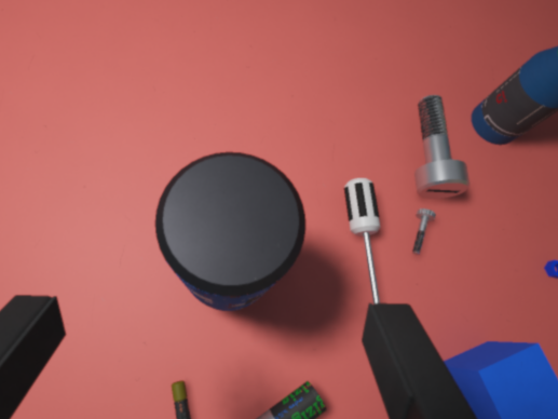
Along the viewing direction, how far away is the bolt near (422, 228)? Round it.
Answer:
29 cm from the camera.
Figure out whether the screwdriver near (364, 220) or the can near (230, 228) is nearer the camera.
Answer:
That's the can.
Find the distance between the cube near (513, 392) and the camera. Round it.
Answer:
I'd say 22 cm.
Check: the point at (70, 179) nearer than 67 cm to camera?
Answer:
yes
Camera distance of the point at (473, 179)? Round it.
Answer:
32 cm.
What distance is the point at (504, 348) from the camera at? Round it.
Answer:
The point at (504, 348) sits about 25 cm away.
